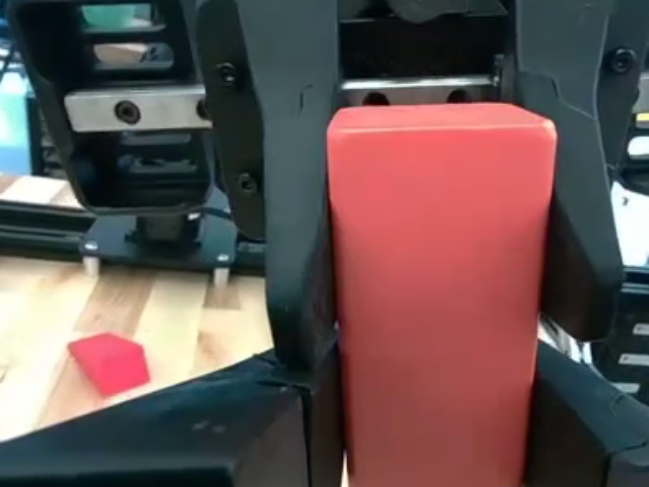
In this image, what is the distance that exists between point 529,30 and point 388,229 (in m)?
0.058

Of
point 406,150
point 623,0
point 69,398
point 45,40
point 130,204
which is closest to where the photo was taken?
point 406,150

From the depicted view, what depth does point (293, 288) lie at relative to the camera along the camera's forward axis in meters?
0.070

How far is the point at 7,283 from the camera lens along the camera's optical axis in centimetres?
44.3

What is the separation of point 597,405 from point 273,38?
0.086 m

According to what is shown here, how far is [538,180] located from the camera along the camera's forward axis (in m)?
0.073

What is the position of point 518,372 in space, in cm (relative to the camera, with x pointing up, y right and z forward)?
(-2.0, 3.0, 7.9)

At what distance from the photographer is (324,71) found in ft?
0.341

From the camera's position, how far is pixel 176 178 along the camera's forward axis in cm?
15.9

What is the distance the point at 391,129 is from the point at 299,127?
27mm

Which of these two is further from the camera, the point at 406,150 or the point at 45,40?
the point at 45,40

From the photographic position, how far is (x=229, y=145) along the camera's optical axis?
0.401ft

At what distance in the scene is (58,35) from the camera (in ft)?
0.426

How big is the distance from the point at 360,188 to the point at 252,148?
5.3 cm

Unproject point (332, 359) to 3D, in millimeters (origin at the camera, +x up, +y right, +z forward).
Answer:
(-18, 1, 81)

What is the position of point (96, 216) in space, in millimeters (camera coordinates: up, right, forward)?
(25, -213, 520)

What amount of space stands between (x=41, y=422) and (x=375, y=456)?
0.297 metres

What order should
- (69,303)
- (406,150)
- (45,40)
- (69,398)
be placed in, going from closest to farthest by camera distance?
(406,150) → (45,40) → (69,398) → (69,303)

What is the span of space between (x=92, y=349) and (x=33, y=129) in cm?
226.5

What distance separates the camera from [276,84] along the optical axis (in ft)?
0.338

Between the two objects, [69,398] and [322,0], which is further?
[69,398]

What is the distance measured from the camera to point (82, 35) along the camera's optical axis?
0.131 metres
